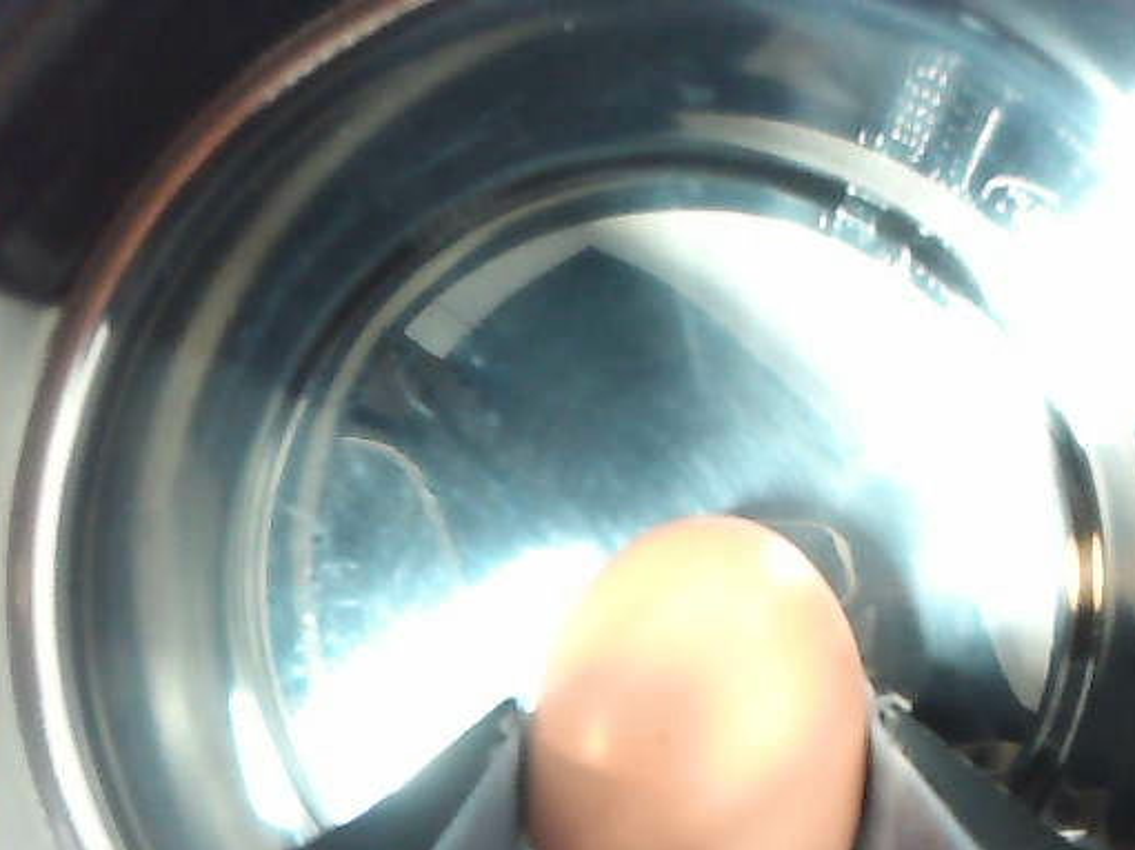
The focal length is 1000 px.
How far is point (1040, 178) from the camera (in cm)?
12.8
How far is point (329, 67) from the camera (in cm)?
12.3
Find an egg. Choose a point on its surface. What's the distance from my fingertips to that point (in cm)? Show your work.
Where the fingertips would meet: at (705, 722), depth ≈ 13.4 cm
Egg: at (696, 744), depth ≈ 10.5 cm
Ahead = object depth - fingertip depth = 10.5 - 13.4 = -2.9 cm
Right of the fingertips ≈ -0.1 cm
Down from the fingertips ≈ -0.3 cm
Distance = √(ahead² + right² + down²) = √((-2.9)² + (-0.1)² + (-0.3)²) = 2.9 cm
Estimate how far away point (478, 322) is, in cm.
16.3
